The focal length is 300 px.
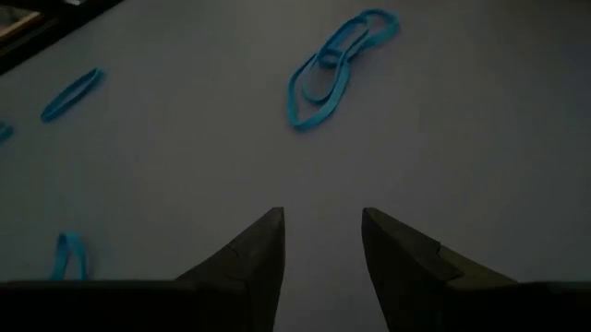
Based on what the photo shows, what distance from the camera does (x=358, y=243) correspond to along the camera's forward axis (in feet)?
0.51

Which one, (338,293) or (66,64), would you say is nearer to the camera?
(338,293)

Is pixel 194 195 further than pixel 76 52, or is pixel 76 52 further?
pixel 76 52

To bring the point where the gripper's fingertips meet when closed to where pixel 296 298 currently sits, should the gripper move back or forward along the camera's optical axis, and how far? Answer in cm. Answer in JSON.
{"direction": "forward", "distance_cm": 3.9}

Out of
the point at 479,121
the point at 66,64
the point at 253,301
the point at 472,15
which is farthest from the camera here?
the point at 66,64

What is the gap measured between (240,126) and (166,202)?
74mm

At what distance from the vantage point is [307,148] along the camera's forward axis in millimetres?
196

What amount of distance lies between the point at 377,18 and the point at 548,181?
17.3cm

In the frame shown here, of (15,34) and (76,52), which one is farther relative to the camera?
(15,34)

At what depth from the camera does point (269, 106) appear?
0.743 feet

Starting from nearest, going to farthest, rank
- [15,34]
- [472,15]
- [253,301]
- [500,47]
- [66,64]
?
[253,301], [500,47], [472,15], [66,64], [15,34]

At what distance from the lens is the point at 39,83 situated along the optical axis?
361 mm

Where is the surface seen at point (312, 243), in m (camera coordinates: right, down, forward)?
(0.008, 0.040, 0.161)

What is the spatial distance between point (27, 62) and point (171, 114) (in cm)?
31.9

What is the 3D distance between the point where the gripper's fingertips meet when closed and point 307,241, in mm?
57

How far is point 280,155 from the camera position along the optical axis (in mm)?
199

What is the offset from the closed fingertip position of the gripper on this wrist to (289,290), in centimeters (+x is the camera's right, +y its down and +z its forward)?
(-1.4, 4.3, 4.2)

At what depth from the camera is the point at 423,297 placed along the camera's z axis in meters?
0.07

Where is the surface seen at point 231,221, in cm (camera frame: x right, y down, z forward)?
(-4.0, 3.3, 18.2)

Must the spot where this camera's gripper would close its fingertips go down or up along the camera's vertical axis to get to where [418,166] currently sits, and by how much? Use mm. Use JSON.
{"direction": "up", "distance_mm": 19}

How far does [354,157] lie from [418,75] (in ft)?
0.25

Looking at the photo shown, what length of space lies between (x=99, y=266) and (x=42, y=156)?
15.8 centimetres

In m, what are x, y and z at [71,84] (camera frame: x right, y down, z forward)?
(-0.249, -0.092, 0.328)

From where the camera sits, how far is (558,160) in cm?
14.8

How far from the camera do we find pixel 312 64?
23.0 cm

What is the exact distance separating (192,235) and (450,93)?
18.3 centimetres

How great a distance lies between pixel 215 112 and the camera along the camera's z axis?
24.0 centimetres
